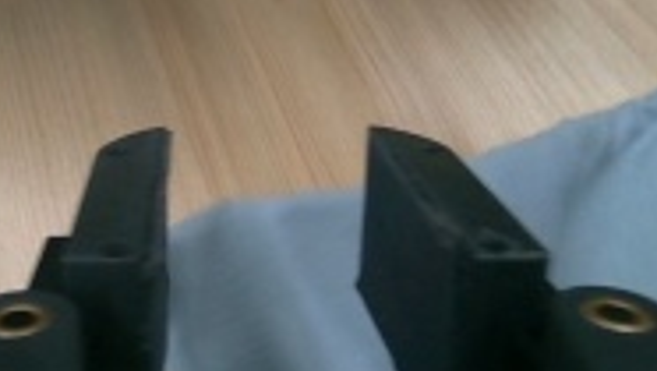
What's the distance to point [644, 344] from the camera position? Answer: It's roughly 7.0 cm from the lens.
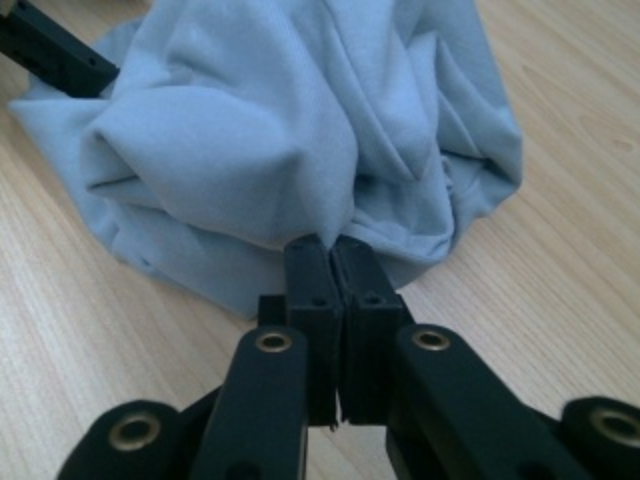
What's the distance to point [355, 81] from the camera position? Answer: It's roughly 9.3 cm from the lens.
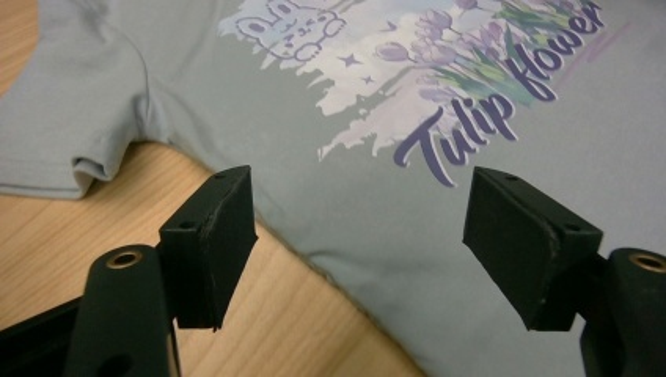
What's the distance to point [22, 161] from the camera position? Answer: It's roughly 20.3 cm from the lens.
